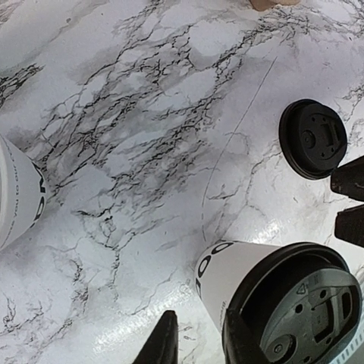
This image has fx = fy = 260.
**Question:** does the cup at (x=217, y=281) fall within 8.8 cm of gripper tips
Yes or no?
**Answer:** Yes.

